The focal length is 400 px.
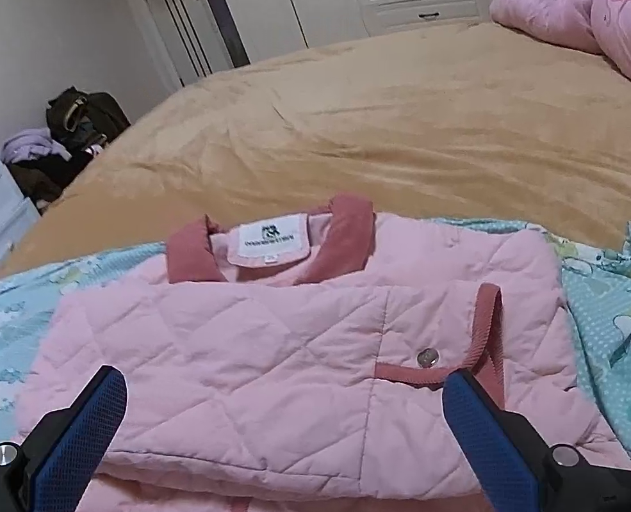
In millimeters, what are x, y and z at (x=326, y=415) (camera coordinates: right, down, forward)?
(8, 94, 220)

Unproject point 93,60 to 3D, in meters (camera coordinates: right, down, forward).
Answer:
(-1.543, -1.411, 2.216)

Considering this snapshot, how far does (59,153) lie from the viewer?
4.934 feet

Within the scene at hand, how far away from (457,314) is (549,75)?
817 millimetres

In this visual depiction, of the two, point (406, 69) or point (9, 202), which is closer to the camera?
point (406, 69)

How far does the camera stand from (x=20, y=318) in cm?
50.2

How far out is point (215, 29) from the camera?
2.414m

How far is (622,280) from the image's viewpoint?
0.954 ft

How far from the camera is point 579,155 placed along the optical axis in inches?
18.27

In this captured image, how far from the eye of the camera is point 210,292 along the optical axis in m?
0.329

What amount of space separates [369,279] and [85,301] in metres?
0.305

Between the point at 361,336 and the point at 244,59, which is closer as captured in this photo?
the point at 361,336

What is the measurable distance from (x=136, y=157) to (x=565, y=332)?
0.995m

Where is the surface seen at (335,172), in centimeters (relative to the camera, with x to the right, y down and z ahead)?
(3.1, -12.4, 57.4)

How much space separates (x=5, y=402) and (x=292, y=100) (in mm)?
887

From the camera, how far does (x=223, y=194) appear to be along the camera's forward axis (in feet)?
2.001

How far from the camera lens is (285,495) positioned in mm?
214

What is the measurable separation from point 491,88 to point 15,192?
1.776m

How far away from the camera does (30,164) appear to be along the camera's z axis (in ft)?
4.572

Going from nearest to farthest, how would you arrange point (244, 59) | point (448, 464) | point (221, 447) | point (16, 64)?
point (448, 464), point (221, 447), point (16, 64), point (244, 59)

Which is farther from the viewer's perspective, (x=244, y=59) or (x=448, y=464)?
(x=244, y=59)

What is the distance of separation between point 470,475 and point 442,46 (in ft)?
4.006

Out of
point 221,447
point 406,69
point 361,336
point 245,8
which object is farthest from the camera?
point 245,8
